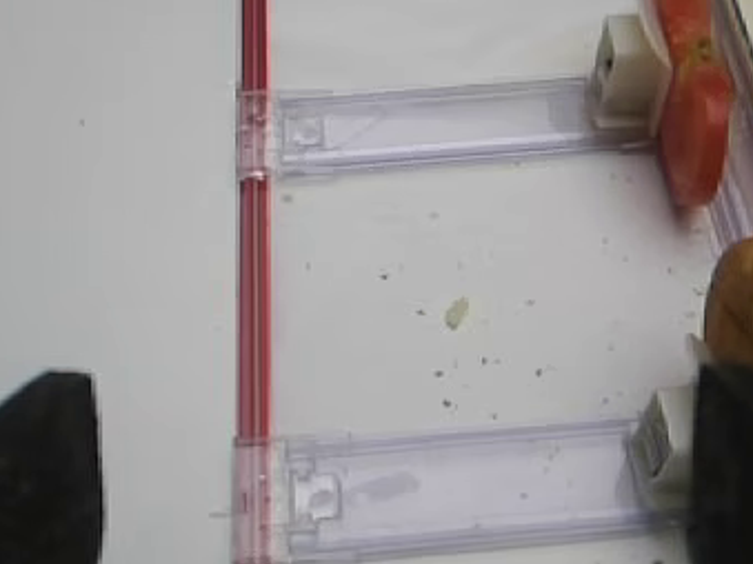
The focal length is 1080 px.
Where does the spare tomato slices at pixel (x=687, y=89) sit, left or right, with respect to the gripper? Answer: The spare tomato slices at pixel (x=687, y=89) is positioned to the gripper's right.
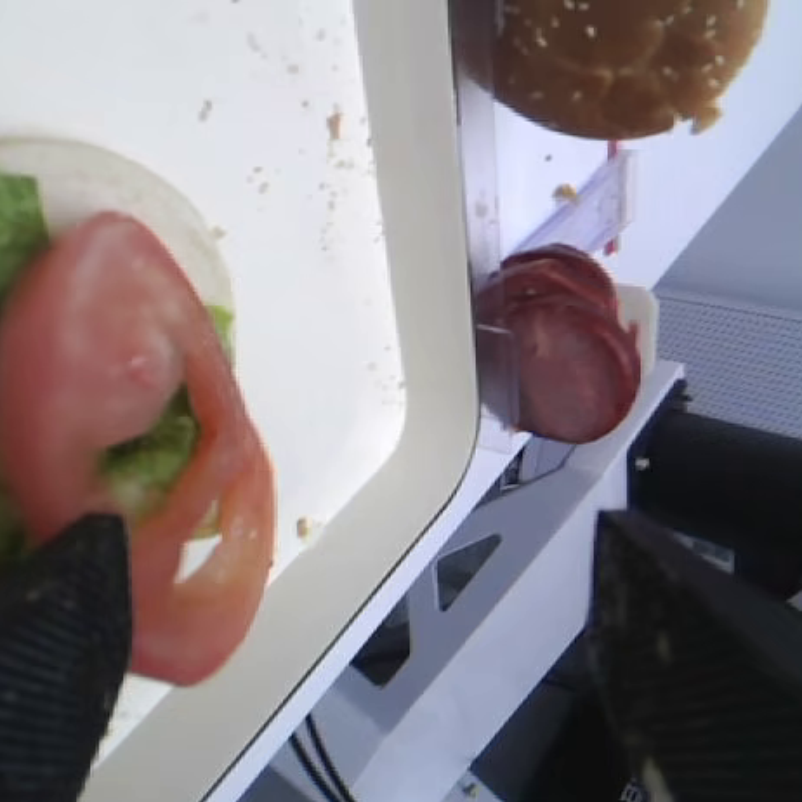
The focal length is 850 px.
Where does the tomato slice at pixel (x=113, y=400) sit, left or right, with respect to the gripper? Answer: The tomato slice at pixel (x=113, y=400) is positioned to the gripper's left.
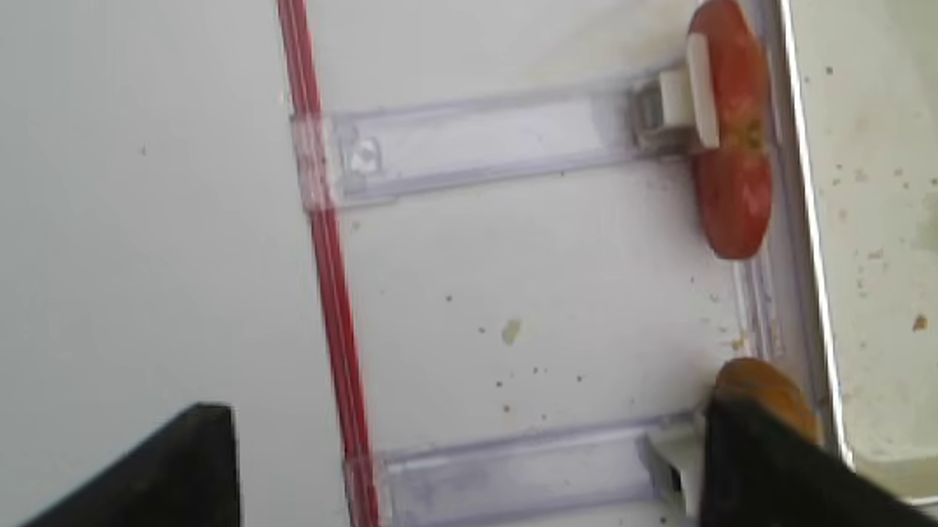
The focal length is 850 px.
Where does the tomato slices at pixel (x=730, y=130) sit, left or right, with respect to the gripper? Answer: The tomato slices at pixel (x=730, y=130) is positioned to the gripper's right.
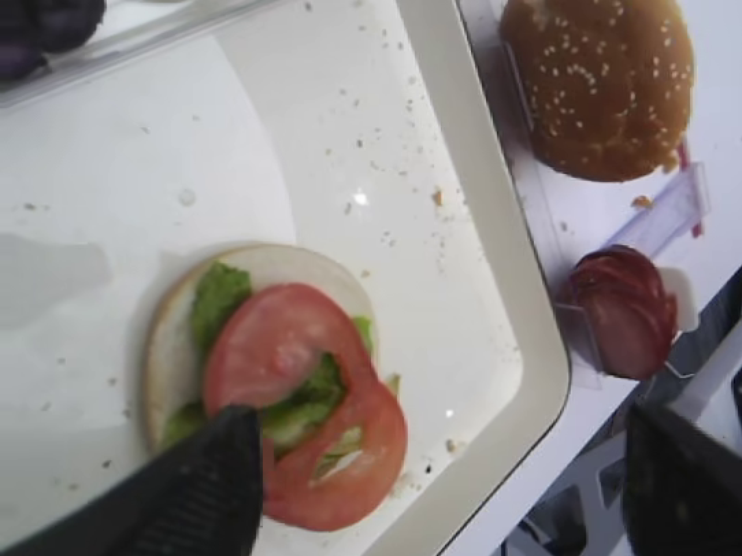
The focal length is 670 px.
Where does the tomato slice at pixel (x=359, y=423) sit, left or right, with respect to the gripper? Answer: The tomato slice at pixel (x=359, y=423) is positioned to the gripper's left.
